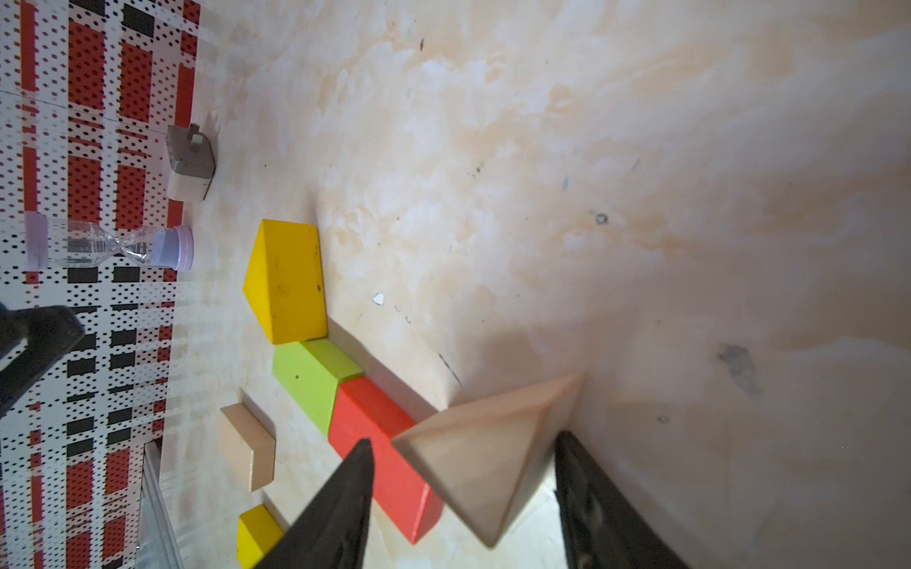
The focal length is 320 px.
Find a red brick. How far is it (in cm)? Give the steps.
Pixel: (374, 418)
Edges: (337, 388), (440, 517)
Size in the image = sqrt((440 - 337)^2 + (517 - 388)^2) = 165 px
Actual size: about 6.4 cm
Depth = focal length * actual size / size in the image = 320 * 6.4 / 165 = 12.4 cm
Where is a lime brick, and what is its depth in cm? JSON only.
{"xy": [310, 379], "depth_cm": 15.5}
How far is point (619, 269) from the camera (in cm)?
8.7
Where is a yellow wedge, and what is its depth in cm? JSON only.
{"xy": [288, 281], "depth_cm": 16.0}
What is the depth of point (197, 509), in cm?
31.7
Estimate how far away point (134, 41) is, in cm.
32.2
